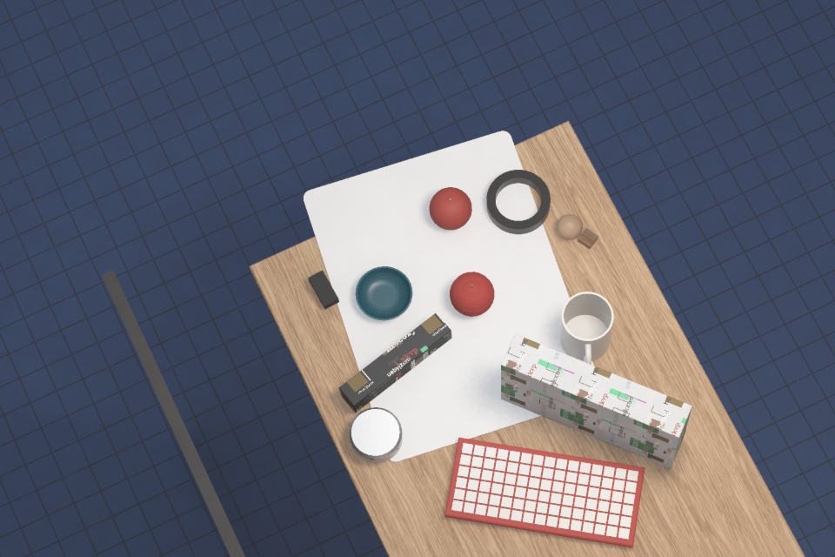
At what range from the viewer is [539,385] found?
3.689 m

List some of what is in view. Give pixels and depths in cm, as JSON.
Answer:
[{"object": "can", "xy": [376, 435], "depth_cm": 380.4}]

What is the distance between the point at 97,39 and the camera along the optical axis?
4.893m

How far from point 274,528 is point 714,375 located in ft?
2.943

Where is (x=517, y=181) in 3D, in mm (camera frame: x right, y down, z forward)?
(166, -161, 3969)

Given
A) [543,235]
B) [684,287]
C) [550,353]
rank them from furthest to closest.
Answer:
[684,287], [543,235], [550,353]

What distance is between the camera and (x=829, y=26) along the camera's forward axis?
15.913ft

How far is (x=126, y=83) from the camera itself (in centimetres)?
485.8

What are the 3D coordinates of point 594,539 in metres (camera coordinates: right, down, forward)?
(0.279, 0.410, 3.760)

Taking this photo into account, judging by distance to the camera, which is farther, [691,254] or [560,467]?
[691,254]

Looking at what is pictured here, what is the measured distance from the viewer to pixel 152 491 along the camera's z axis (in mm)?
4573

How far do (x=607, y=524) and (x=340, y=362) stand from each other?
508 mm

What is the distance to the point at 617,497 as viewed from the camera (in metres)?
3.777

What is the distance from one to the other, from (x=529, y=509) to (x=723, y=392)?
0.936m

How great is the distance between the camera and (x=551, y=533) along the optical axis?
12.358 feet

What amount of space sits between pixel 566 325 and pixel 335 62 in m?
1.175

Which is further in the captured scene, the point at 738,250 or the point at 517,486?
the point at 738,250

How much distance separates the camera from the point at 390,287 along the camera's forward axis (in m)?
3.919
